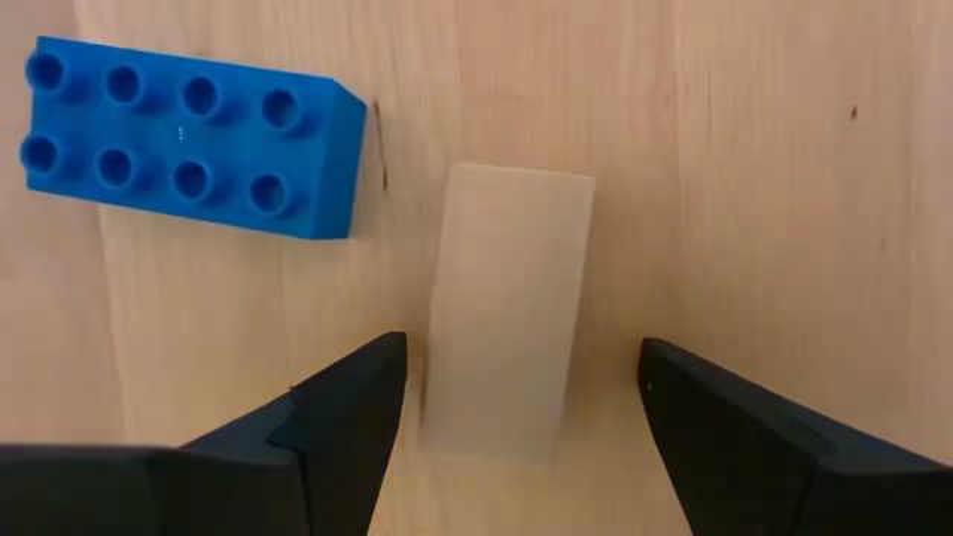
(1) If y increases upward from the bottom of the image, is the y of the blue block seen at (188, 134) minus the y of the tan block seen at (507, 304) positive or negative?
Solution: positive
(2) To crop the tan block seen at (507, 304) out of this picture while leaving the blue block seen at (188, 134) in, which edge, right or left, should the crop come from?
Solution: right
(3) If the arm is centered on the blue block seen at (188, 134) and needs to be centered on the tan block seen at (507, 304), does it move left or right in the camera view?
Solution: right
